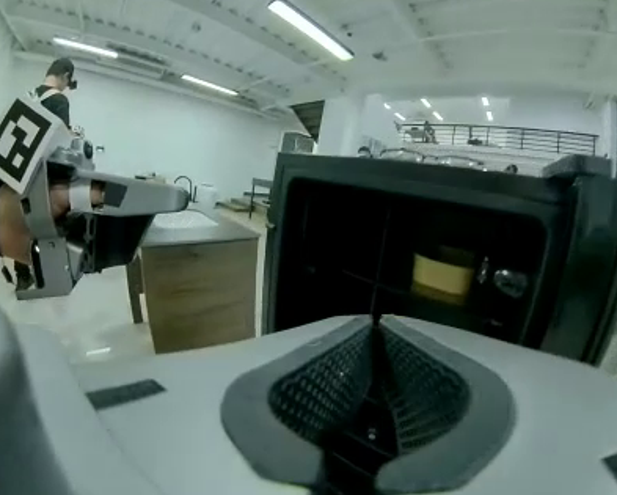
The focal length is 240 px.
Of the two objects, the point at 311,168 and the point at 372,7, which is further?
the point at 372,7

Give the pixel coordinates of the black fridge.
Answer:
[443, 255]

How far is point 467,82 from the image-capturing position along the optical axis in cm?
212.8

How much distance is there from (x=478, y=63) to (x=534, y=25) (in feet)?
3.28

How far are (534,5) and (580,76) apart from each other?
1.28m

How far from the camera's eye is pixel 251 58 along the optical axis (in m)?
3.28

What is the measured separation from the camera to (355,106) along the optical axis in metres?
3.40

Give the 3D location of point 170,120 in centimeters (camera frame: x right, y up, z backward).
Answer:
(-309.6, 249.2, -456.5)

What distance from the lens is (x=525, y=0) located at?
72.2 cm

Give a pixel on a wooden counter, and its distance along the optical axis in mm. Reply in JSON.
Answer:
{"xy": [203, 288], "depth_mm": 953}

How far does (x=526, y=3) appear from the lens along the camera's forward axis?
74.0 cm

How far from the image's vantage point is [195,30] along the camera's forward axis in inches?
100.73

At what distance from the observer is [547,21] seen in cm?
77.2

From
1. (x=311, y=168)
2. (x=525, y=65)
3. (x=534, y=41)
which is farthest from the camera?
(x=525, y=65)

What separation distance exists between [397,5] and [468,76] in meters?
1.54

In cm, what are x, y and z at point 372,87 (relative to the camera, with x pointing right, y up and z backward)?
(89.9, 252.7, -312.2)

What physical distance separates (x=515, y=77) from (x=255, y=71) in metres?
4.31

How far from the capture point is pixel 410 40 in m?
1.74

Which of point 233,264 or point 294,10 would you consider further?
point 294,10
